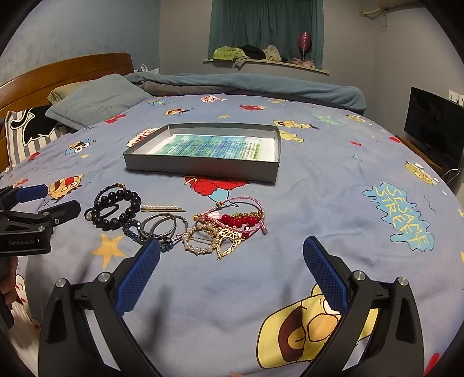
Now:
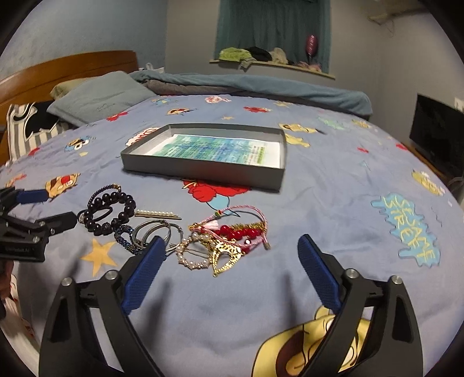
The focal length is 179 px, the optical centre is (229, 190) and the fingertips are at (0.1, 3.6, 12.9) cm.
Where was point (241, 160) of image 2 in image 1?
[238, 156]
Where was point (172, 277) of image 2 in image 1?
[179, 263]
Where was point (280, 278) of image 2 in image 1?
[277, 259]
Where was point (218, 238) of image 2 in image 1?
[220, 225]
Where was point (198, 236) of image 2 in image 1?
[202, 225]
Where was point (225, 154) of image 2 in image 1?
[223, 151]
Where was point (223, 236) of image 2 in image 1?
[224, 223]
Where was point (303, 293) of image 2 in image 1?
[300, 273]
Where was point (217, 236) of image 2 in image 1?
[220, 223]
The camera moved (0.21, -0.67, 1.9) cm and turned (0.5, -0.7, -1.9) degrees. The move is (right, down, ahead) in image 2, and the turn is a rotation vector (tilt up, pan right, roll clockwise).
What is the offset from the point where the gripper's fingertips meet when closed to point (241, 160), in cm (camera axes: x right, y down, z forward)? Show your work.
Same point in image 1: (238, 156)
Lens distortion: small
Corrected for the turn = (238, 156) rotated by (-0.5, 0.7, 1.9) degrees = (241, 158)
Disparity in y = 158 − 160 = -2 px, too small to triangulate
Depth ≈ 32.6 cm
Right of the camera = (x − centre x) × depth ÷ focal length = (241 − 229) × 32.6 ÷ 179 = 2.2 cm
Down from the camera = (y − centre y) × depth ÷ focal length = (160 − 190) × 32.6 ÷ 179 = -5.5 cm
Offset = (right, down, depth) − fingertips = (2.2, -5.5, 32.6) − (0.1, 3.6, 12.9) = (2.1, -9.1, 19.7) cm
Is that point where the fingertips would close? no
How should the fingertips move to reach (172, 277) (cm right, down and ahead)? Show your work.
Same point in image 1: (179, 263)
Lens distortion: too large to triangulate
Depth ≈ 13.9 cm
Right of the camera ≈ -5.1 cm
Down from the camera ≈ 7.8 cm
Offset = (right, down, depth) − fingertips = (-5.1, 7.8, 13.9) − (0.1, 3.6, 12.9) = (-5.2, 4.2, 1.0) cm
Is that point where the fingertips would close? no
